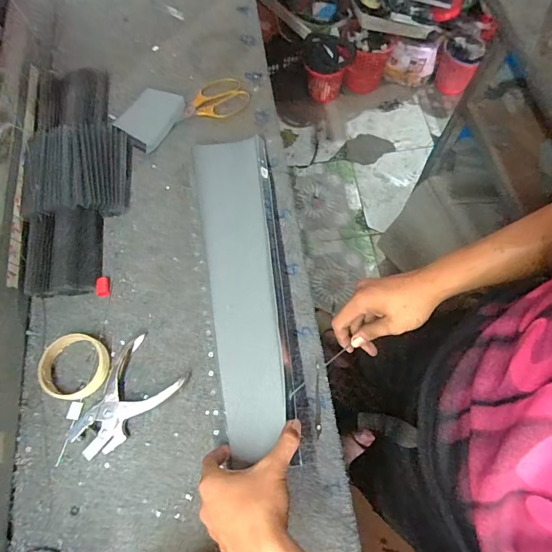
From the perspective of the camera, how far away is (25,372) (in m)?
0.529

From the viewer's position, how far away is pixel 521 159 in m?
0.781

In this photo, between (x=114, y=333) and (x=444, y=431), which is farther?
(x=114, y=333)

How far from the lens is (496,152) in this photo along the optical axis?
819 millimetres

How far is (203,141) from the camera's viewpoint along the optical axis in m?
0.655

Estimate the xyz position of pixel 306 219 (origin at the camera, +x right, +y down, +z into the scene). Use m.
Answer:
(0.129, -0.241, 1.633)

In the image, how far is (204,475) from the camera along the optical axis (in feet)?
1.309

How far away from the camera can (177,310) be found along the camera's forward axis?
0.561 meters

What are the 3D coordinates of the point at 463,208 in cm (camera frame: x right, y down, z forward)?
(52.1, -18.8, 106.1)

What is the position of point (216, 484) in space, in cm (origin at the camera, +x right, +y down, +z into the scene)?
(-6.0, 21.2, 38.8)

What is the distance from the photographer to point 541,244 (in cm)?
40.1

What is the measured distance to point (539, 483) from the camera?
24.2cm

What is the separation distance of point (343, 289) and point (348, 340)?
38.98 inches

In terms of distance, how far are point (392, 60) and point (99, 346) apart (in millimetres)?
1812

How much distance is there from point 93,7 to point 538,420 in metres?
1.025

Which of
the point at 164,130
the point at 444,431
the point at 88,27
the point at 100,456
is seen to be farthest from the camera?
the point at 88,27

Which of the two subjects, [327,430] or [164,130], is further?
[164,130]

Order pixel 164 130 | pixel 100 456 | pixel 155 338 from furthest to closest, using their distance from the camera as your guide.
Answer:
1. pixel 164 130
2. pixel 155 338
3. pixel 100 456

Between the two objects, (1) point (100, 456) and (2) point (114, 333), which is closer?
(1) point (100, 456)

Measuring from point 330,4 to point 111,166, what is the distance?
5.240ft

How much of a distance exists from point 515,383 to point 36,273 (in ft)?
1.960

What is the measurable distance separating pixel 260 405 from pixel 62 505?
27.1cm

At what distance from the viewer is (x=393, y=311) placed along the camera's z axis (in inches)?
18.67
